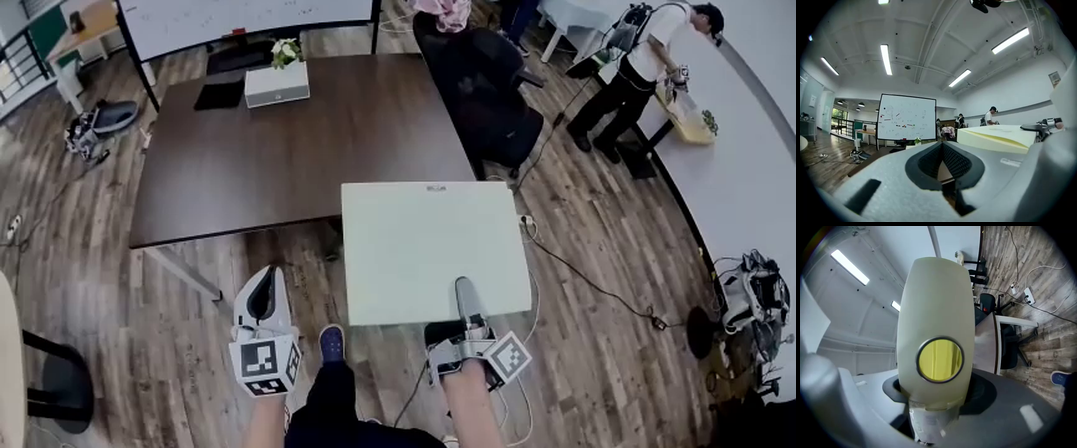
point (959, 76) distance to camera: 2.3 m.
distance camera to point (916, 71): 2.7 m.
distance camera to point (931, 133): 1.4 m.
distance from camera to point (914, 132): 1.2 m.
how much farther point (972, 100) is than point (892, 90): 0.6 m.
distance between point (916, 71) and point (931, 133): 2.8 m.
